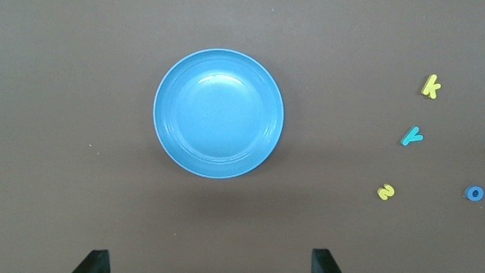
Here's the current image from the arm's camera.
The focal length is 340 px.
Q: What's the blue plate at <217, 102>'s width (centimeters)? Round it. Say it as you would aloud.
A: Twenty centimetres
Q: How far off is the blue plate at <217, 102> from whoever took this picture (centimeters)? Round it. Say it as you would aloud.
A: Fifty-four centimetres
